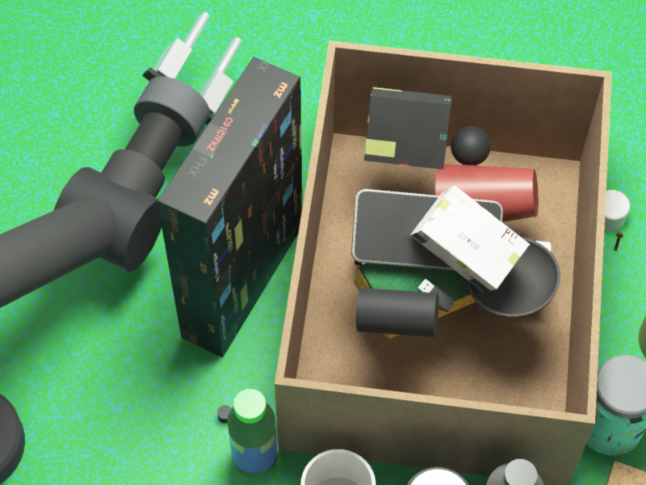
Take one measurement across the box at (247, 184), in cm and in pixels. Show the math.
Real span ≈ 25.4 cm
Endpoints: (175, 303), (301, 96)
Apparent span = √((301 - 175)² + (303 - 96)²) = 242 px
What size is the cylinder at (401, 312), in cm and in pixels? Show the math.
Real span ≈ 8.0 cm
Endpoints: (356, 309), (438, 315)
Apparent span = √((438 - 356)² + (315 - 309)²) = 82 px
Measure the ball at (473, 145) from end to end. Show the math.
Real span ≈ 4.2 cm
Endpoints: (450, 145), (490, 145)
Apparent span = 490 - 450 = 40 px
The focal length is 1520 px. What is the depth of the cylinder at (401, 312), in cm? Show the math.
Depth = focal length × real span / apparent span = 1520 × 8.0 / 82 = 148.3 cm
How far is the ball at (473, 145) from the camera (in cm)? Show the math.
Depth = focal length × real span / apparent span = 1520 × 4.2 / 40 = 159.6 cm
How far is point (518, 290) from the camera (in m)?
1.544
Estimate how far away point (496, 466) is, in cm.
153.3
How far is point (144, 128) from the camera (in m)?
1.629
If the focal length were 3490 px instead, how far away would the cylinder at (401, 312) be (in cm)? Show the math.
Depth = focal length × real span / apparent span = 3490 × 8.0 / 82 = 340.5 cm
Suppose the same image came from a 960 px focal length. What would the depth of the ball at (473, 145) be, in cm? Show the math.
Depth = focal length × real span / apparent span = 960 × 4.2 / 40 = 100.8 cm
